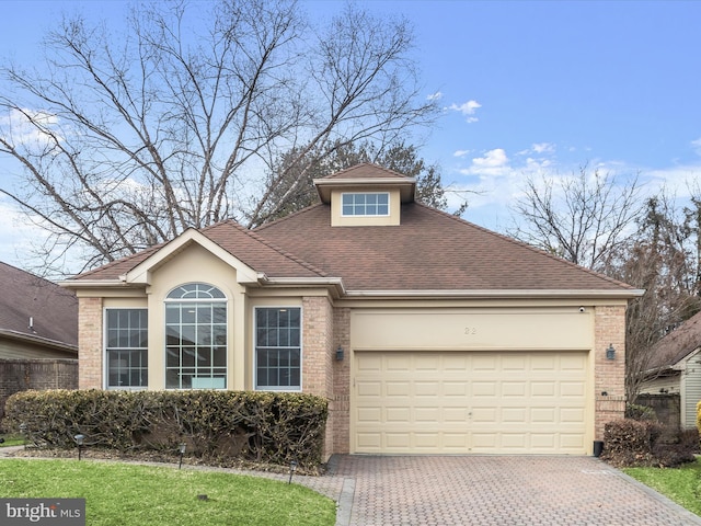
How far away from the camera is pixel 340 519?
33.6 feet

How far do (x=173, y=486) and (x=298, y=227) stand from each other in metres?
9.68

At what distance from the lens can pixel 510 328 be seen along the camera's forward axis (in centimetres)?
1669

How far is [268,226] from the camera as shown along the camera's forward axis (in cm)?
1944

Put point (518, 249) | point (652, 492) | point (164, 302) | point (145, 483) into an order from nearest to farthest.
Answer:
point (145, 483), point (652, 492), point (164, 302), point (518, 249)

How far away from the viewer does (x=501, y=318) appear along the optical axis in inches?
659

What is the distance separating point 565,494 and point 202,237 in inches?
301

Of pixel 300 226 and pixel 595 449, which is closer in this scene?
pixel 595 449

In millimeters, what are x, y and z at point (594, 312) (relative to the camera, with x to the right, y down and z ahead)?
(5070, 1037, 16625)

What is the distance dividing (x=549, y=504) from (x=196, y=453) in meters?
5.82

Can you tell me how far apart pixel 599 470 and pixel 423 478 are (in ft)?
11.1

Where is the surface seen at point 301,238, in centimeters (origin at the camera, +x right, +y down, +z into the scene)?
(-115, -58, 1880)

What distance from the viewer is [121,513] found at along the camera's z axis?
898 cm

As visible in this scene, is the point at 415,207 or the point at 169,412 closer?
the point at 169,412

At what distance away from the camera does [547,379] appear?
16.7 meters

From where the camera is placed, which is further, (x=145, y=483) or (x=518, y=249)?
(x=518, y=249)

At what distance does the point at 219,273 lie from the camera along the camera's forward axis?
1485cm

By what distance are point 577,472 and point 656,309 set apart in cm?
959

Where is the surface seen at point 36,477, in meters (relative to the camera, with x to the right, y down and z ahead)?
(-4.01, 2.74, 10.22)

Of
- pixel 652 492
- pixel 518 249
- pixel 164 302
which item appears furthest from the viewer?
pixel 518 249

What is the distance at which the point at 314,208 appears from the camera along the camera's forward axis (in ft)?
65.8

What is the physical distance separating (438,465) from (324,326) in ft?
11.0

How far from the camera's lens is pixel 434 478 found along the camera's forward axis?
1355 cm
